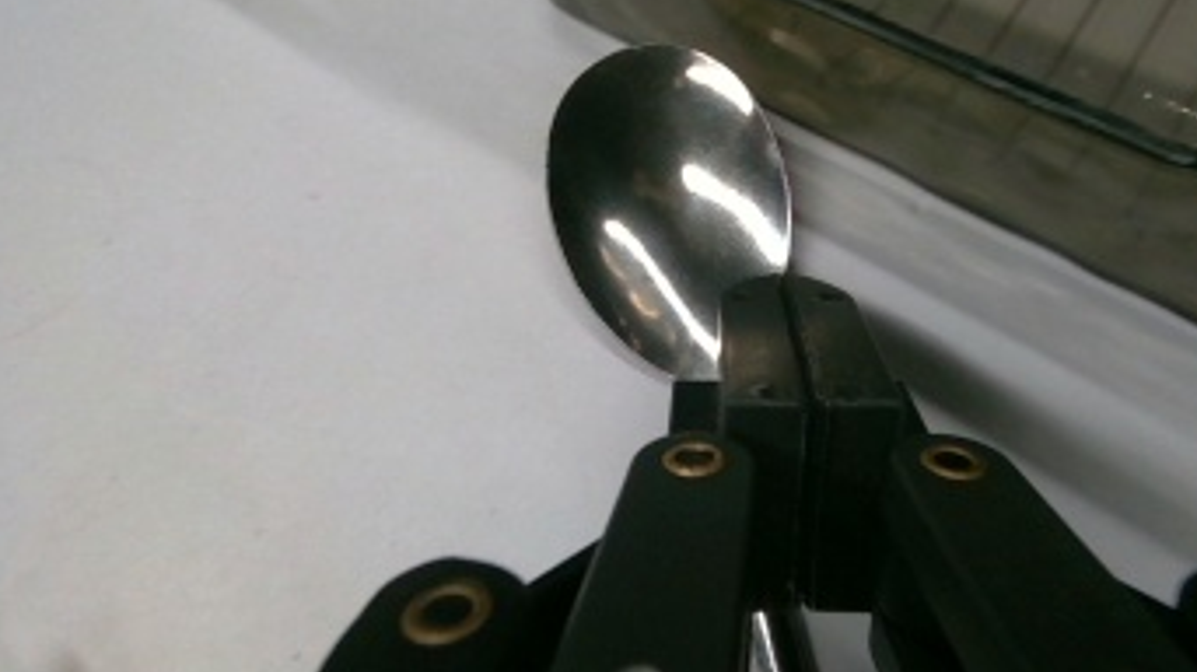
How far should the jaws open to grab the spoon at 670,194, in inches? 1.3 inches
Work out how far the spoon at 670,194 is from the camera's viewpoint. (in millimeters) 102 millimeters
